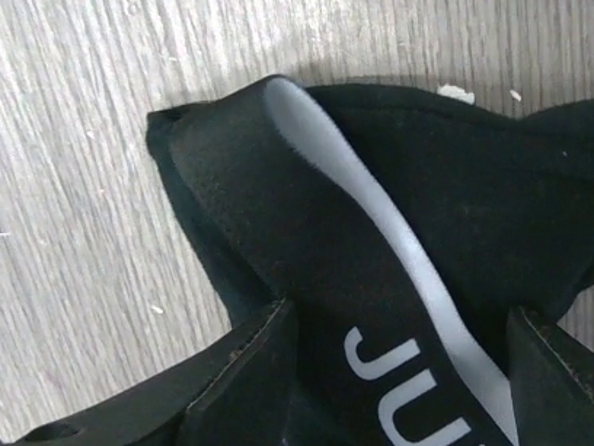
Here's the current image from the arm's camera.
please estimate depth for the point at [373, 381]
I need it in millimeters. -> 140 mm.
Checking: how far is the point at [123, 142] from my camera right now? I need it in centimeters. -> 16.1 cm.
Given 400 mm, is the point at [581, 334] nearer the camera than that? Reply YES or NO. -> YES.
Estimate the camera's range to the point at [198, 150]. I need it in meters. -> 0.138 m.
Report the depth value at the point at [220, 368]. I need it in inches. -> 4.1 in.
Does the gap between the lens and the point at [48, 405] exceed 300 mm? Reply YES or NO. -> NO.
